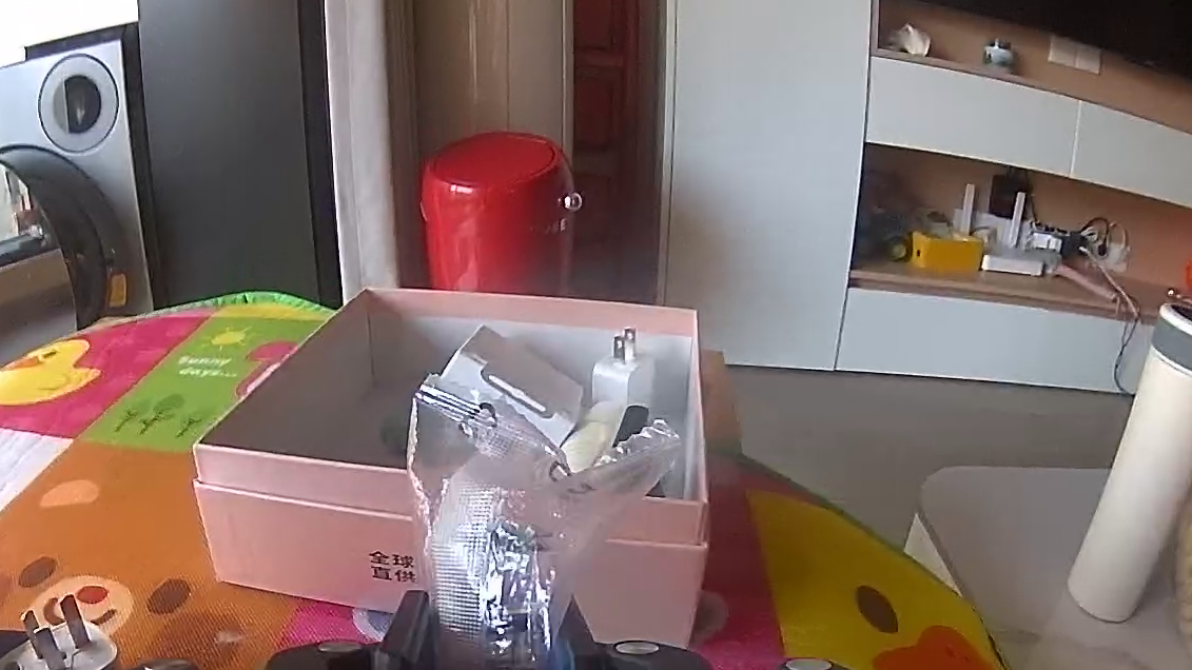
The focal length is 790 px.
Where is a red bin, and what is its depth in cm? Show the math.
Pixel: (501, 200)
Edge pixels: (422, 208), (571, 215)
Apparent span = sqrt((571 - 422)**2 + (215 - 208)**2) = 149 px
Physical span ~ 24.4 cm
Depth = focal length * physical span / apparent span = 790 * 24.4 / 149 = 129.4 cm
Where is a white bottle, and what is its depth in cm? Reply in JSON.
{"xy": [1120, 571], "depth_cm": 41.0}
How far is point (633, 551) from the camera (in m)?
0.26
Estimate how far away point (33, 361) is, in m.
0.54
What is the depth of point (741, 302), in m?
1.70
